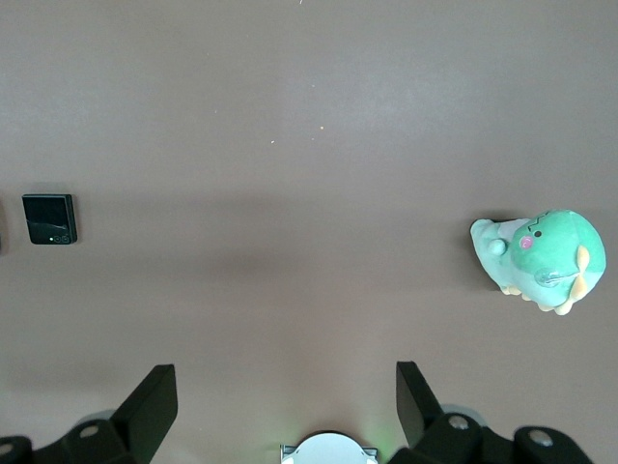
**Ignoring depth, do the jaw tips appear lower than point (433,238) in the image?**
Yes

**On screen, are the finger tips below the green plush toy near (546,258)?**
Yes

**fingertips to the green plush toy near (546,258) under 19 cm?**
No

